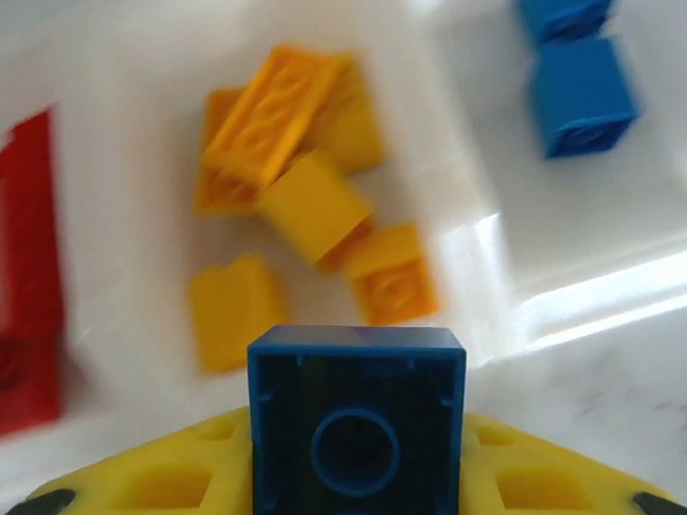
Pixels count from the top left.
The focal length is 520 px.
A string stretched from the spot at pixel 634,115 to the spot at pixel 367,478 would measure 18.6 centimetres.
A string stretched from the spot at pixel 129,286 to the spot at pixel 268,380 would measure 11.2 centimetres.
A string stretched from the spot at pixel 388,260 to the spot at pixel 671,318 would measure 11.9 centimetres.
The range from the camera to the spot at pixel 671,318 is 21.1 centimetres.
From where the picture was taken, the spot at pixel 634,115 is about 20.0 centimetres away.
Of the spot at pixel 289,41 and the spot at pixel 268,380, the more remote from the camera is the spot at pixel 289,41.
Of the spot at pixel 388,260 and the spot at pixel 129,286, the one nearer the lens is the spot at pixel 129,286.
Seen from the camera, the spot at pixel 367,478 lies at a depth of 8.3 centimetres.
